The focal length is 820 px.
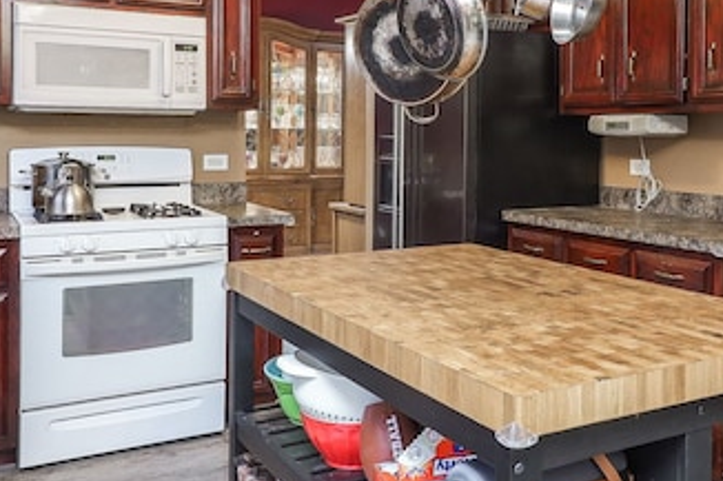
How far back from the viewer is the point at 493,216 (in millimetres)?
3996

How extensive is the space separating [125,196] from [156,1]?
3.08 ft

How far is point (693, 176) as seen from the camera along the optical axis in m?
3.76

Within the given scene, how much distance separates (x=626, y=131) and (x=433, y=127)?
3.20ft

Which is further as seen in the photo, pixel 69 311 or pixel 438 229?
pixel 438 229

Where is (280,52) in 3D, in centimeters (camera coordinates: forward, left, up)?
(673, 67, 157)

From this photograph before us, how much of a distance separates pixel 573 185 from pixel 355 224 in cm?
212

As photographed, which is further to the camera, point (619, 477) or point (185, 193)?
point (185, 193)

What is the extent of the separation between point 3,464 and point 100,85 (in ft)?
5.20

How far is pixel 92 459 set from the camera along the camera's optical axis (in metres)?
3.48

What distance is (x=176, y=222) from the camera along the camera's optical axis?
3.52m

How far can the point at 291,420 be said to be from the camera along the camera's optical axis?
2229 mm

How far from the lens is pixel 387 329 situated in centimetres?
153

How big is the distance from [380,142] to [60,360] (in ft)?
7.06

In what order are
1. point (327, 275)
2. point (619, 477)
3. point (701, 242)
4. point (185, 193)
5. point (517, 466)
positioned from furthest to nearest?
point (185, 193), point (701, 242), point (327, 275), point (619, 477), point (517, 466)

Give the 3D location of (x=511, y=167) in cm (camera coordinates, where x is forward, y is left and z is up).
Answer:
(403, -75, 37)

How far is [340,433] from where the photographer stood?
1898 millimetres

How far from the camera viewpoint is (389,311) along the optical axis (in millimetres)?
1680

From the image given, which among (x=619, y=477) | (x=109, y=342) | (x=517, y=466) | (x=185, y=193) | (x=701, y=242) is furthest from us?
(x=185, y=193)

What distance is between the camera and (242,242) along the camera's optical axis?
373cm

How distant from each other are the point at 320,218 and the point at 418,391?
5.64m

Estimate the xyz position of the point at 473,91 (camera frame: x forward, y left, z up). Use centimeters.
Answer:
(386, -54, 72)

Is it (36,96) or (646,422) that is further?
(36,96)
